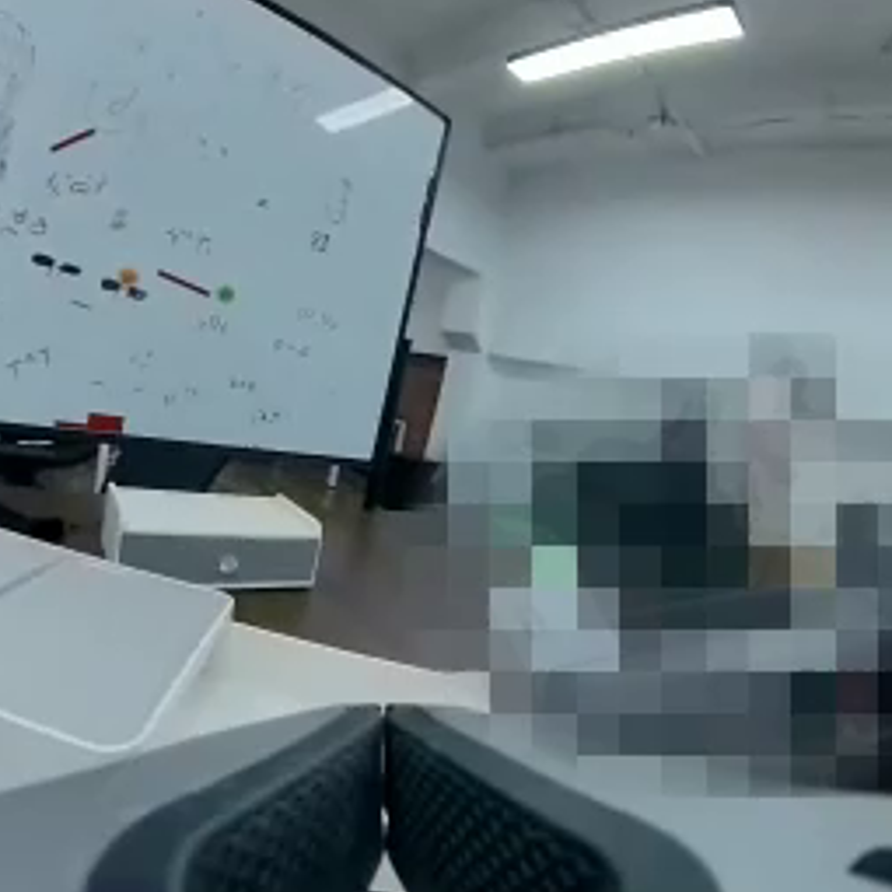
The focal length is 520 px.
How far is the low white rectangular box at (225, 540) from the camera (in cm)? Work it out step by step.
Actual span ≈ 25.8 cm
Edge pixels: (102, 535), (319, 545)
Apparent span = √((319 - 102)² + (545 - 535)²) = 217 px
Distance from the camera = focal length · actual span / apparent span = 520 · 25.8 / 217 = 61.8 cm
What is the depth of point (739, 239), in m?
2.831
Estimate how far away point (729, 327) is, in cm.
287.2
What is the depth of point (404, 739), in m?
0.093
